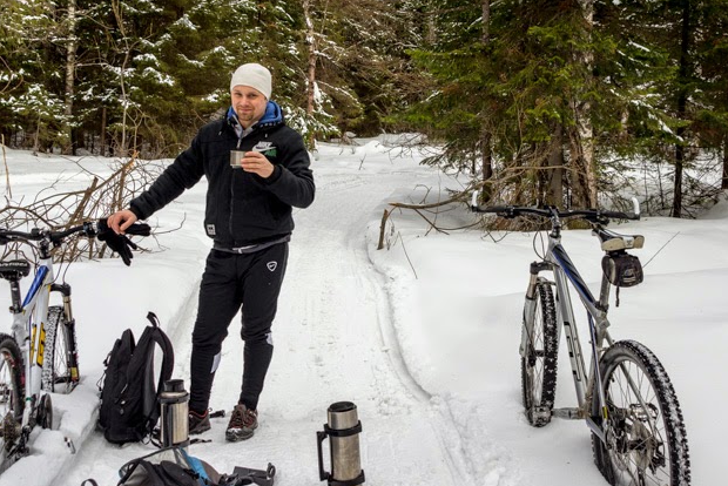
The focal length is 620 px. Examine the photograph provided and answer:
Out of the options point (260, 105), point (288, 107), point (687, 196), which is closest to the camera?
point (260, 105)

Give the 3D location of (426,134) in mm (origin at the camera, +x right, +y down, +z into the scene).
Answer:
(1344, -2330, 13141)

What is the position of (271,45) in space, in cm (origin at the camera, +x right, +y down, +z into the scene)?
(-343, -738, 2280)

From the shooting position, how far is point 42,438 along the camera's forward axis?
3.36 metres

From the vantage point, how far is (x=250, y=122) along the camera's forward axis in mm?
3766

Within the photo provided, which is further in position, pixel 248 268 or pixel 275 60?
pixel 275 60

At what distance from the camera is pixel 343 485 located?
3.18 meters

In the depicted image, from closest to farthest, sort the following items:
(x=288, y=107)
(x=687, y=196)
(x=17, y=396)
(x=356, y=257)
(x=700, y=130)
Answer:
(x=17, y=396) → (x=356, y=257) → (x=700, y=130) → (x=687, y=196) → (x=288, y=107)

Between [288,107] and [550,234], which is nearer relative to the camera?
[550,234]

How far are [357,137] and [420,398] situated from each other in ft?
94.4

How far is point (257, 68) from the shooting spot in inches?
146

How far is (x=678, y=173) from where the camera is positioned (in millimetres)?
12361

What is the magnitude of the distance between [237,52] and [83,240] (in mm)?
12303

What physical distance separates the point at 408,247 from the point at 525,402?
489cm

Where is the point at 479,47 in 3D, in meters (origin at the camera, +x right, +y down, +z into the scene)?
(1.78, -3.02, 9.42)

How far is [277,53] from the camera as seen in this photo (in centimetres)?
2329

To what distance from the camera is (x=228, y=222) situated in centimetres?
383

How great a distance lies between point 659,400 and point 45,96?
1856cm

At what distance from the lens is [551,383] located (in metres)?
3.65

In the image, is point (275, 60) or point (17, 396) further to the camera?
point (275, 60)

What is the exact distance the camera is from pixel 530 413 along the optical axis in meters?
3.84

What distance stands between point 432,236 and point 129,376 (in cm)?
615

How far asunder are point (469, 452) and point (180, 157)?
8.36 ft
